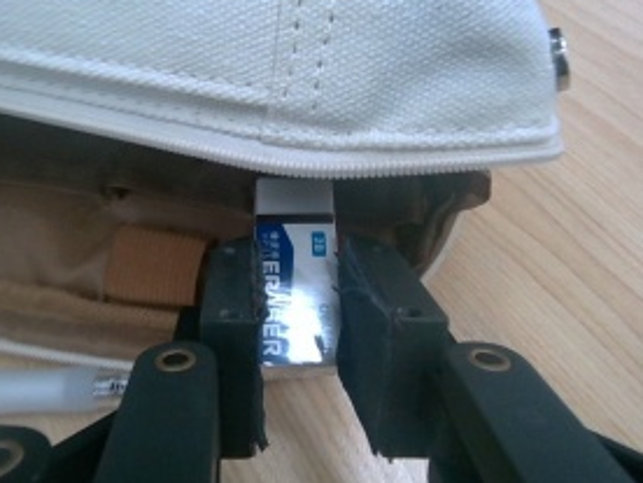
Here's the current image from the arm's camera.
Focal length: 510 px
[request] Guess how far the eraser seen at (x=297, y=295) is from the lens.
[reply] 9.5 cm
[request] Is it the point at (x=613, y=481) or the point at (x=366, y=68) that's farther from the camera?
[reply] the point at (x=366, y=68)
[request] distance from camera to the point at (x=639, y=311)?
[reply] 15.1 cm
